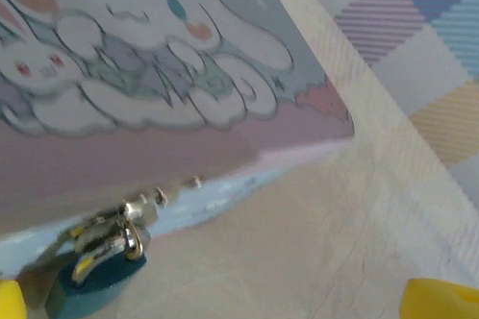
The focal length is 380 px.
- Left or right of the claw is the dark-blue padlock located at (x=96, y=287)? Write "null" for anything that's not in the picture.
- left
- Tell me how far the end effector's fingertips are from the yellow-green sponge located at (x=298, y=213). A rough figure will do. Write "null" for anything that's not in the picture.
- null
